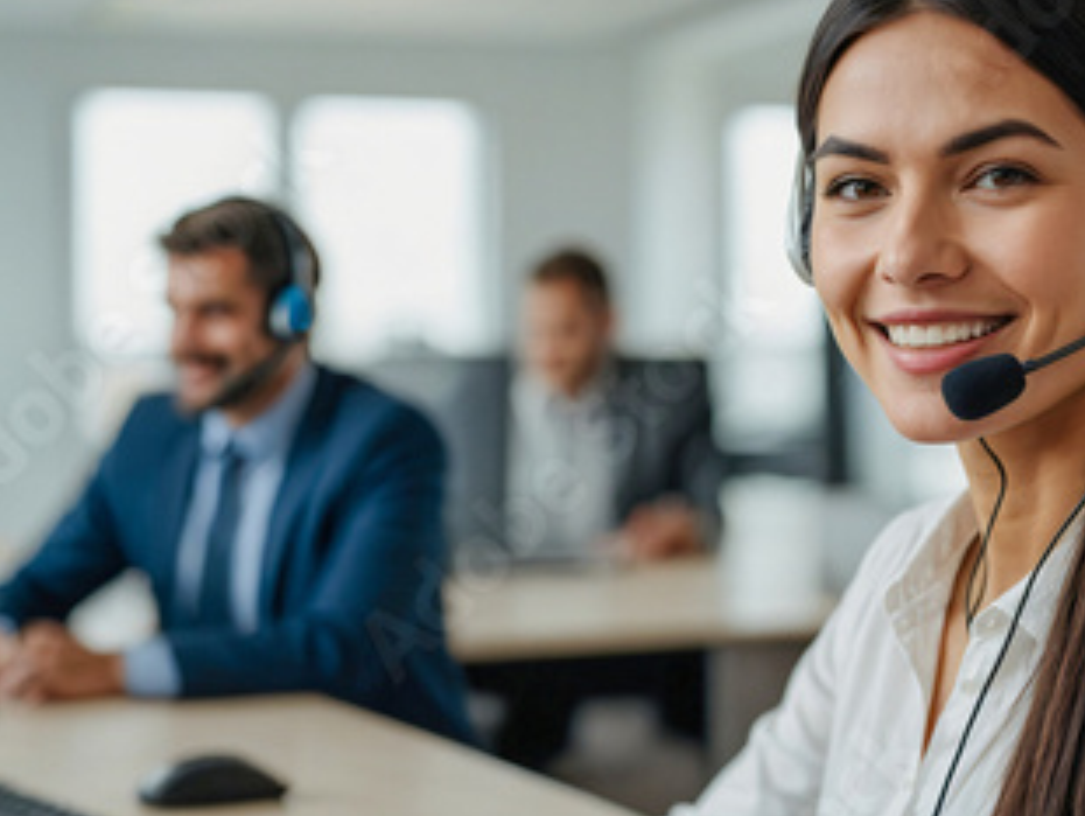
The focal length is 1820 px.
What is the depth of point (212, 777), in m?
1.74
